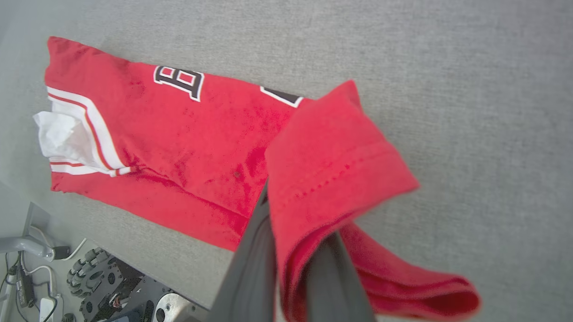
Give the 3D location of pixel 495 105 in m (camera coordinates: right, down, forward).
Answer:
(0.129, -0.034, 0.135)

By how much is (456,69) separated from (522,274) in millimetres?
130

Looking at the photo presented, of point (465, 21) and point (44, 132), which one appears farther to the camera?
point (44, 132)

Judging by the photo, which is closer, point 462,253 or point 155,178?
point 462,253

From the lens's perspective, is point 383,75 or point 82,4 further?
point 82,4

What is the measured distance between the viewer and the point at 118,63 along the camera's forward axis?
0.230 m

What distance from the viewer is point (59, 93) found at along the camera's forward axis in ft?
0.784

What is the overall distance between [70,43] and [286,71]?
9.91 inches

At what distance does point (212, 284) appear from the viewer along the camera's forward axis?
0.668 ft

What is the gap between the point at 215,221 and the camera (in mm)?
189

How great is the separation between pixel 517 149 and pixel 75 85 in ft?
1.256

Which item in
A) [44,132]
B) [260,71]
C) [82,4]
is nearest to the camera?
[260,71]

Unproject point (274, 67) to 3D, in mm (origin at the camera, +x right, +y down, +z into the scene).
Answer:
(-10, -77, 185)

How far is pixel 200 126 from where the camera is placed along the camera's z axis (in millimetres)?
195

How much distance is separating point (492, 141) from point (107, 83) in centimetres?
32.4

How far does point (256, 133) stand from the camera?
176mm

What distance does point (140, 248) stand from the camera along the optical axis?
0.781 feet

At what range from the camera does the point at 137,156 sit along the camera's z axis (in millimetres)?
206

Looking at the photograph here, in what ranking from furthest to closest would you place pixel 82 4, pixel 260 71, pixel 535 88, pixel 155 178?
pixel 82 4
pixel 155 178
pixel 260 71
pixel 535 88

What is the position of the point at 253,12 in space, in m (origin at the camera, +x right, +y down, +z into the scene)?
(-0.029, -0.133, 0.200)

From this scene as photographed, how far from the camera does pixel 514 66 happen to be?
0.439 ft

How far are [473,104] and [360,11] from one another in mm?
104

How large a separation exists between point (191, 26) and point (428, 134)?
23.3 cm
